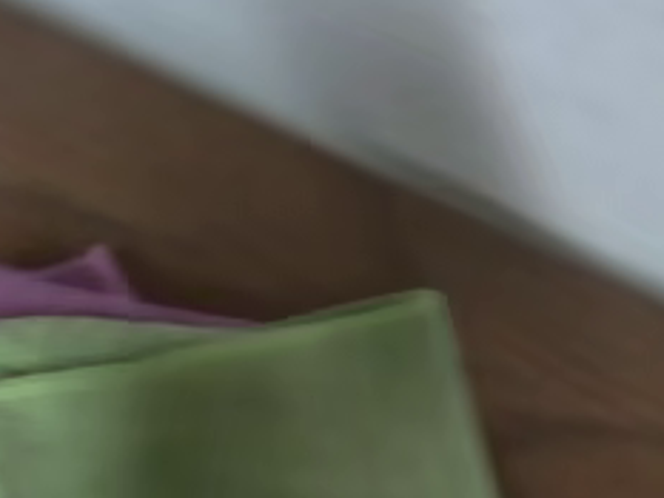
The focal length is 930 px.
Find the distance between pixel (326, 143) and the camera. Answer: about 41.9 cm
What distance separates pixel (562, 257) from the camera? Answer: about 42.0 cm
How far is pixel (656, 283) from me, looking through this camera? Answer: about 44.7 cm
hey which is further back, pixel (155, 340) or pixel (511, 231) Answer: pixel (511, 231)
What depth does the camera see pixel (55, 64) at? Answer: about 38.6 cm
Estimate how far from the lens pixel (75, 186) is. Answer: about 36.6 cm
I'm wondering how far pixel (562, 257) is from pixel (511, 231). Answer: about 2.7 cm
